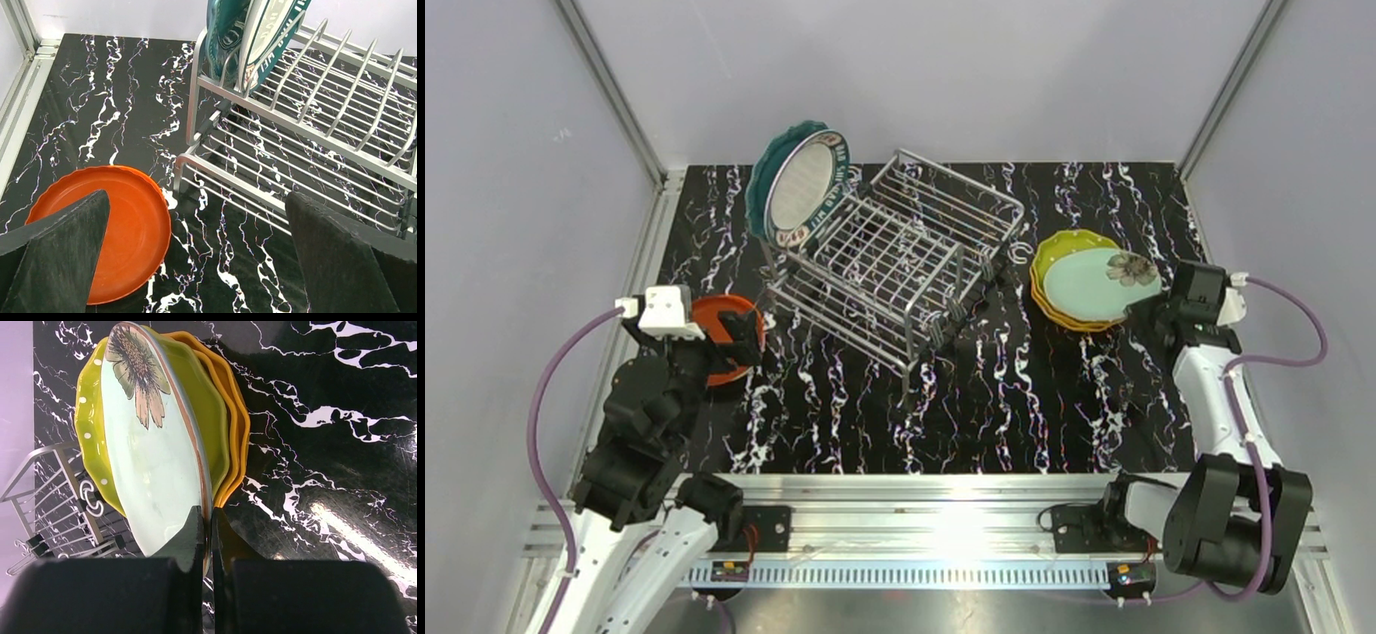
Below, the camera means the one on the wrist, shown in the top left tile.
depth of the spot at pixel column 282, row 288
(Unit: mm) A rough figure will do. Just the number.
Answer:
395
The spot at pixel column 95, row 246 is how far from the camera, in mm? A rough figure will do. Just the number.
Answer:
127
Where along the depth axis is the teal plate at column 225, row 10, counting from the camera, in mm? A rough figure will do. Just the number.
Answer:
235
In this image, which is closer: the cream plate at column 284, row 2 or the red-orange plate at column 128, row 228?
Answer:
cream plate
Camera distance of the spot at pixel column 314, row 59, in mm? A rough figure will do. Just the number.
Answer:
695
